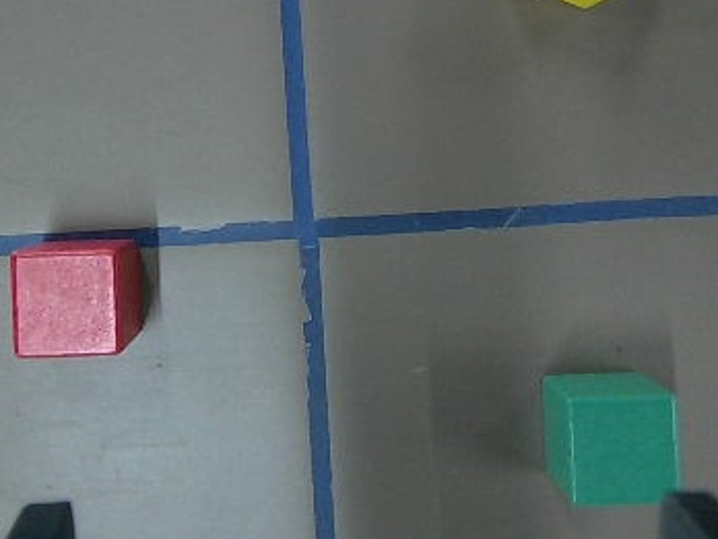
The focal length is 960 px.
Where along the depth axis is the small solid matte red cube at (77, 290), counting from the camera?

It's roughly 430 millimeters from the lens.

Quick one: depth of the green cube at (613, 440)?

Around 429 millimeters.

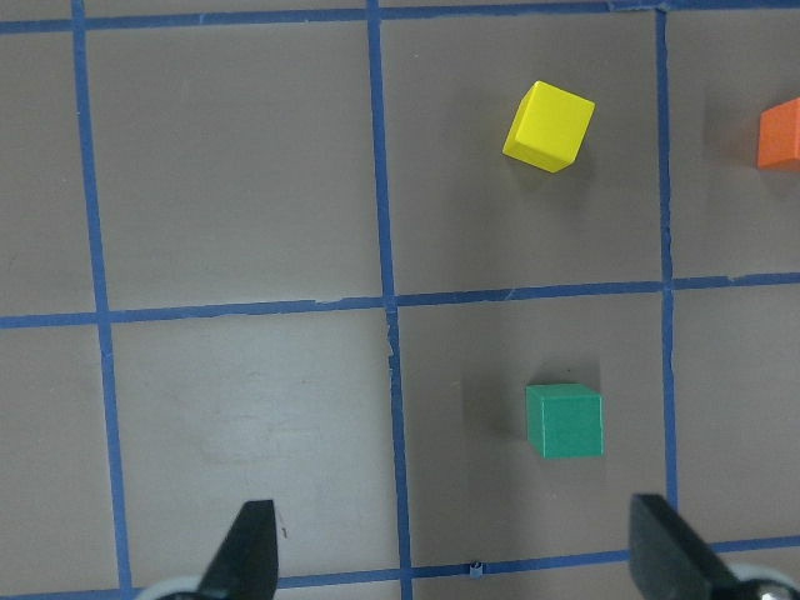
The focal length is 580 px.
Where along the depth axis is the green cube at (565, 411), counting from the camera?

It's roughly 455 millimeters from the lens.

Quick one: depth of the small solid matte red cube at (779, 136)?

Around 474 millimeters.

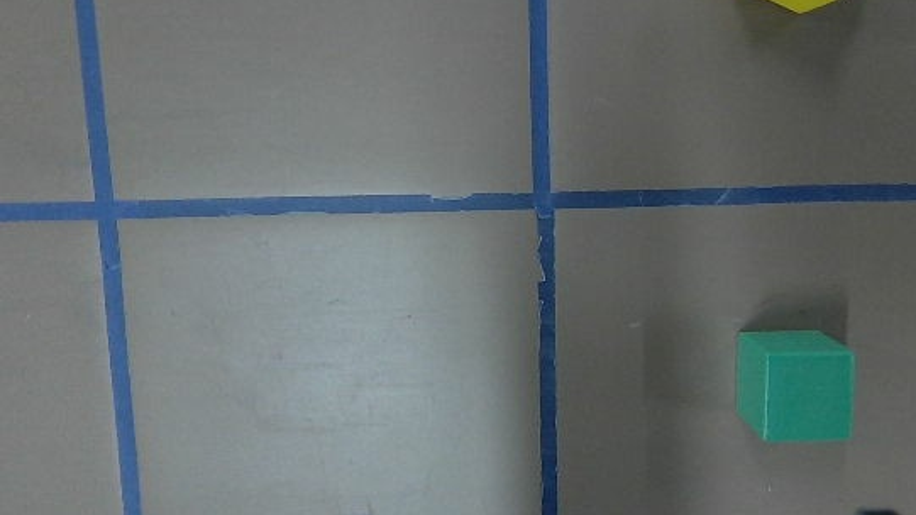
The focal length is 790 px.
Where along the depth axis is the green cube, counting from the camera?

It's roughly 417 millimeters from the lens.

